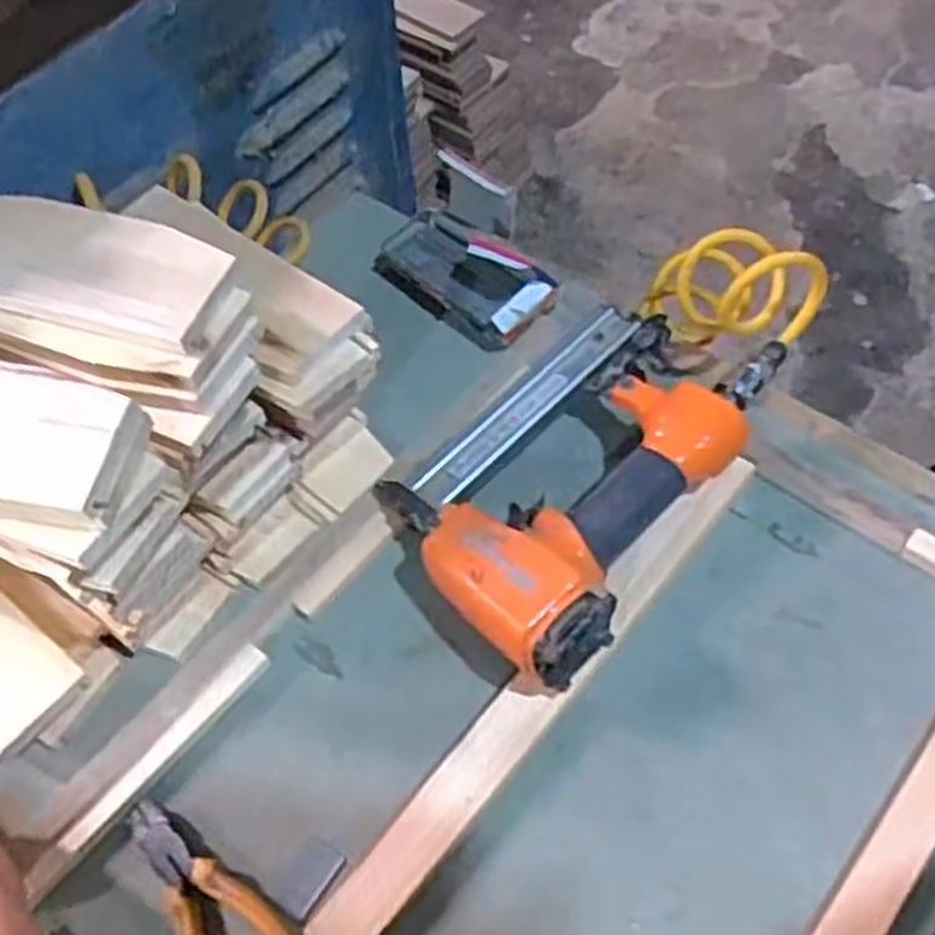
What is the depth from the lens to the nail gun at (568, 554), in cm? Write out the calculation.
Edges: (478, 633), (779, 340)
True size across the view: about 26.1 cm
Size in the image = sqrt((779 - 478)^2 + (633 - 340)^2) = 420 px
Focal length: about 970 px
Depth = focal length * true size / size in the image = 970 * 26.1 / 420 = 60.3 cm
